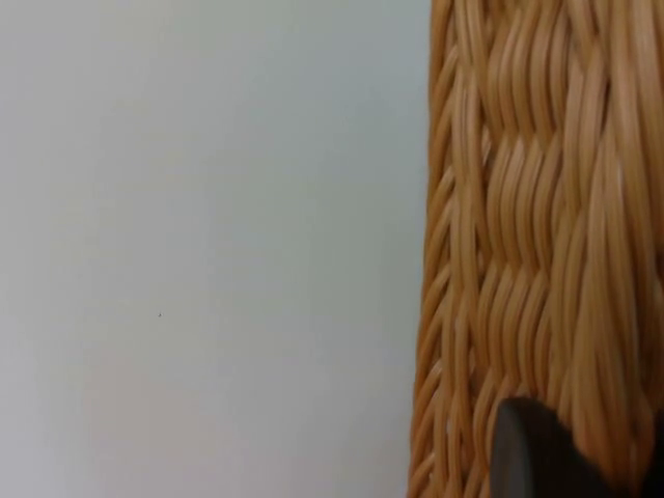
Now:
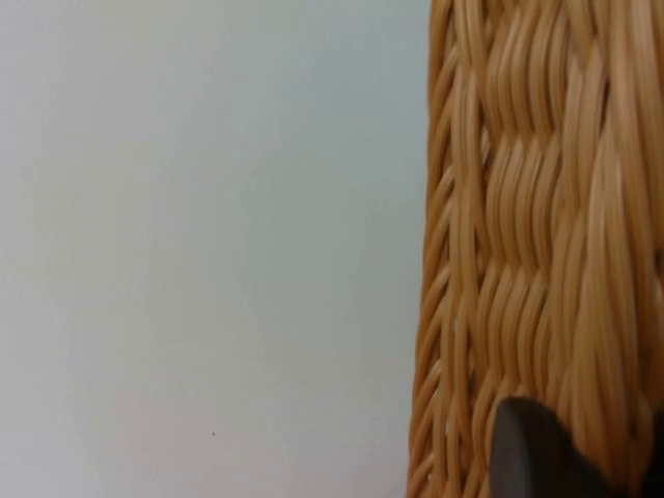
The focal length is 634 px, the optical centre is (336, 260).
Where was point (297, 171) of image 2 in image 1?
[247, 35]
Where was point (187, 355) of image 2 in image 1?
[128, 235]
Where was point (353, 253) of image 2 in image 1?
[310, 130]
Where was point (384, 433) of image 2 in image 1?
[343, 319]
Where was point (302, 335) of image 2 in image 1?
[255, 218]
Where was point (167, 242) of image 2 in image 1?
[100, 109]
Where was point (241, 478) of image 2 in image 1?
[192, 364]
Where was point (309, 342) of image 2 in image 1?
[263, 225]
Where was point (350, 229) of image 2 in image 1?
[307, 104]
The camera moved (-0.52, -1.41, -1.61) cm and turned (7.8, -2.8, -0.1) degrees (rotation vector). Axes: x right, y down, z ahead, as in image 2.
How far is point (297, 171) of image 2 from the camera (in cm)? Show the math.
Match in image 1: (247, 35)
Lens distortion: small
Without the rotation = (247, 35) rotated by (-7.8, 2.8, 0.1) degrees = (281, 129)
Disparity in y = 129 - 171 = -42 px
Pixels from centre = 129 - 260 = -131 px
Depth = (focal length * move down - pixels from centre * move ahead) / disparity = (634 * (-1.41) - (-131) * (-1.61)) / (-42) = (-893.94 - 210.91) / (-42) = -1104.85 / (-42) = 26.3 cm
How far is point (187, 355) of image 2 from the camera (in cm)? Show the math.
Match in image 1: (128, 235)
Lens distortion: small
Without the rotation = (128, 235) rotated by (-7.8, 2.8, 0.1) degrees = (161, 321)
Disparity in y = 321 - 355 = -34 px
Pixels from centre = 321 - 260 = 61 px
Depth = (focal length * move down - pixels from centre * move ahead) / disparity = (634 * (-1.41) - 61 * (-1.61)) / (-34) = (-893.94 - (-98.21)) / (-34) = -795.73 / (-34) = 23.4 cm
